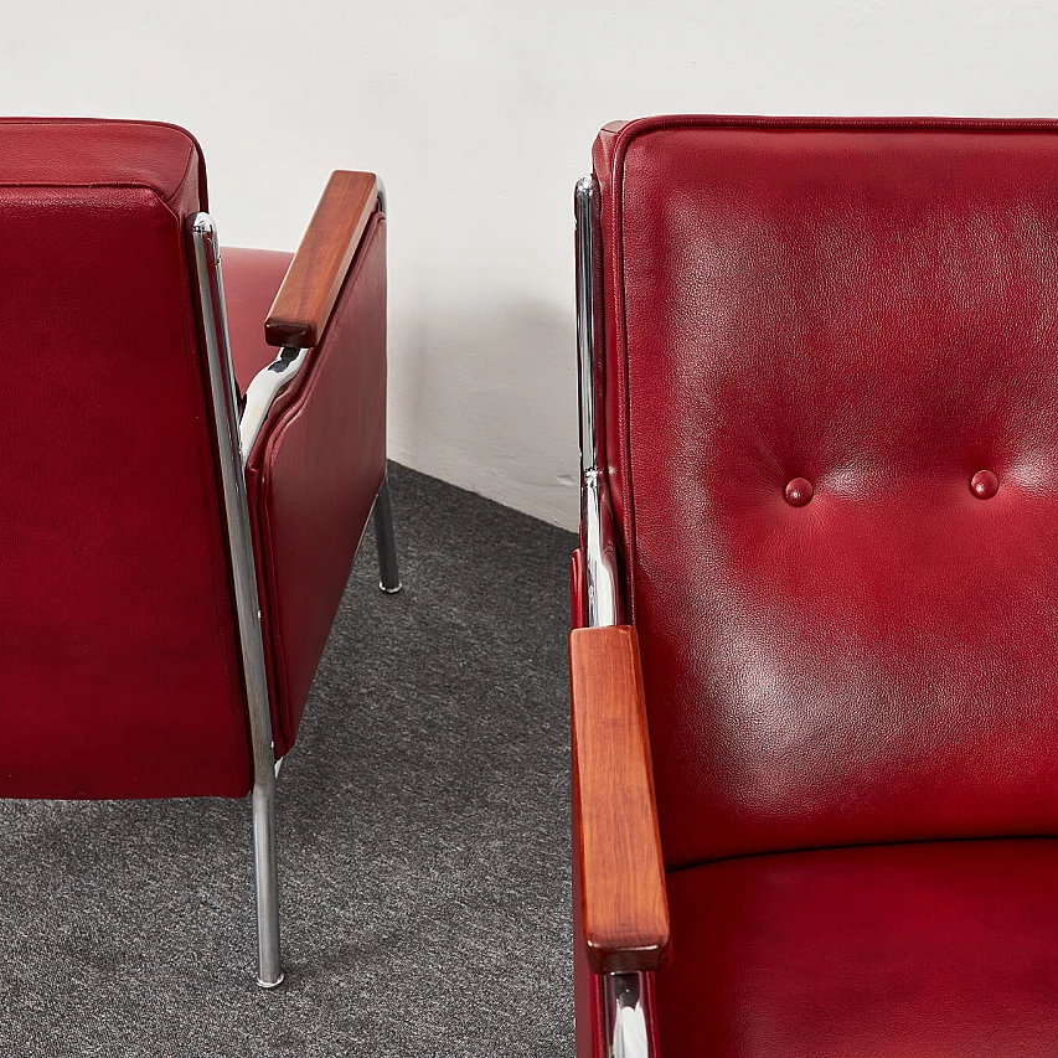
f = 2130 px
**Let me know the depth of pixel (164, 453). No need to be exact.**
Around 146 centimetres.

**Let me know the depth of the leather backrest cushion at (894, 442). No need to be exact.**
Around 149 centimetres.

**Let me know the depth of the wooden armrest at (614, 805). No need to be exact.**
Around 126 centimetres.

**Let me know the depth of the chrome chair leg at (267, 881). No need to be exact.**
Around 175 centimetres.

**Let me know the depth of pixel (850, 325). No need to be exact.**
Around 146 centimetres.

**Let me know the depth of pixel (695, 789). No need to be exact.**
Around 147 centimetres.

